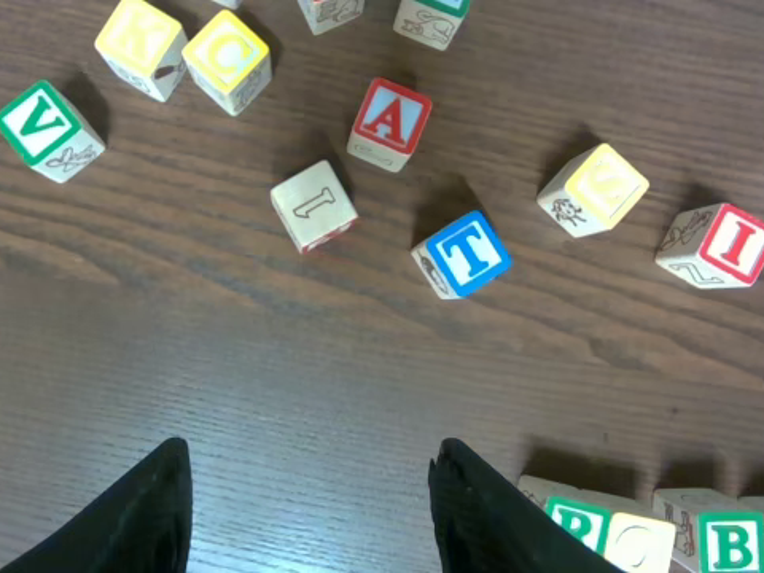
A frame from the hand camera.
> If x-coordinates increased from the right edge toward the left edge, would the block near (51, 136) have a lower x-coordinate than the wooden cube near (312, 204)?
No
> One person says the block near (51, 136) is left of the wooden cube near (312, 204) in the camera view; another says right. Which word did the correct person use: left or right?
Left
